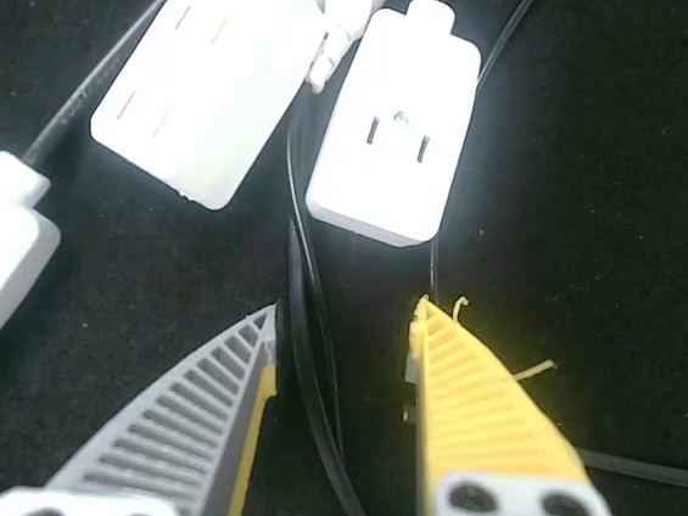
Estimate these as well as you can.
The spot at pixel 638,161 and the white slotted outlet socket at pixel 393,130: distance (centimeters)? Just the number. 8.0
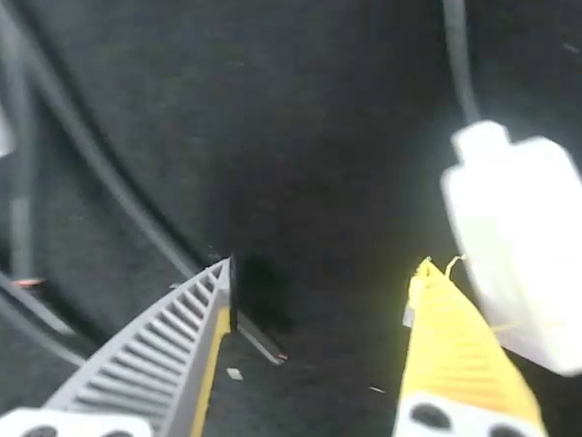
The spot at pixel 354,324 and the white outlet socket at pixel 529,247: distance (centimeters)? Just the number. 5.2
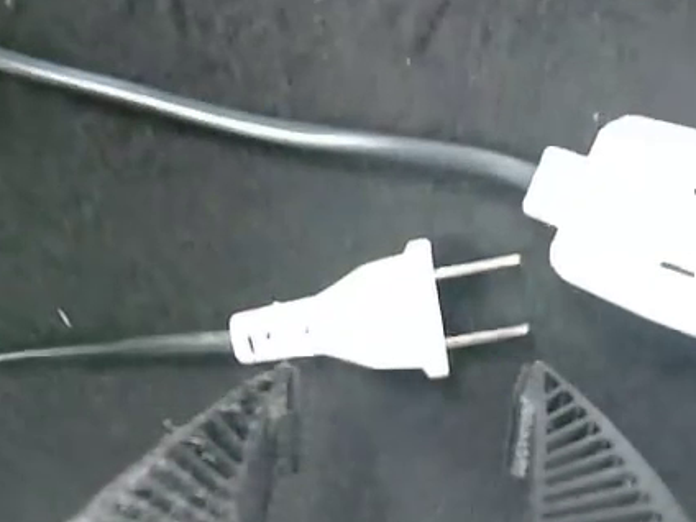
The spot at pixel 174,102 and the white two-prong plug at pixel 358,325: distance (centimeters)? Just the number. 5.4
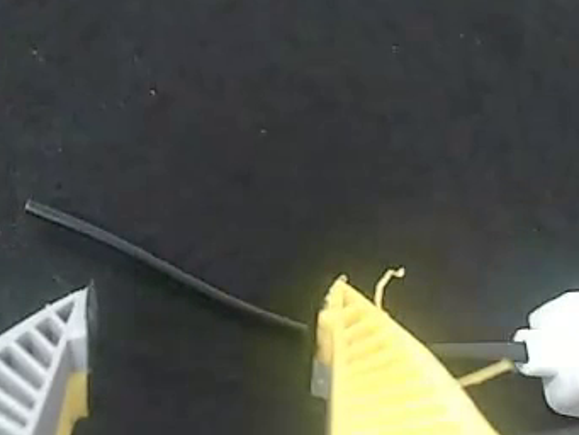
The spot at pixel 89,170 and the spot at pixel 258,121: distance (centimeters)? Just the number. 5.2
